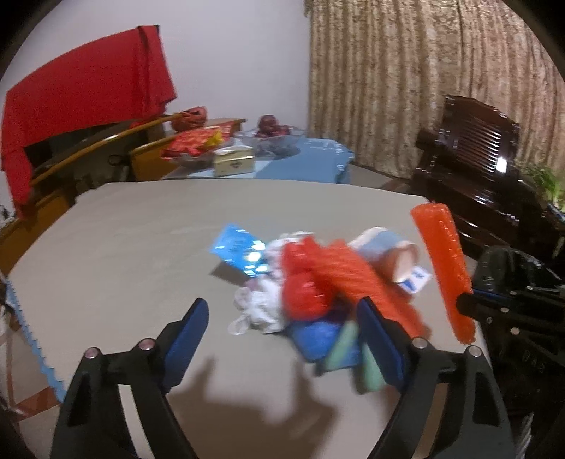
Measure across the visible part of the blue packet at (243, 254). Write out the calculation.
Physical span ≈ 5.0 cm
Opposite edges: (234, 268), (255, 237)
Span in the image = √((255 - 234)² + (268 - 237)²) = 37 px
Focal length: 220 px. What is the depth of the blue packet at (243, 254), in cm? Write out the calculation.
Distance = focal length × physical span / span in the image = 220 × 5.0 / 37 = 29.7 cm
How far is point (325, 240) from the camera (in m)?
0.358
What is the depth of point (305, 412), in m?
0.155
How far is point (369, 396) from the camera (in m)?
0.162
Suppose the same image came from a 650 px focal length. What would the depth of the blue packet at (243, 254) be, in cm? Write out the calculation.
Distance = focal length × physical span / span in the image = 650 × 5.0 / 37 = 87.8 cm
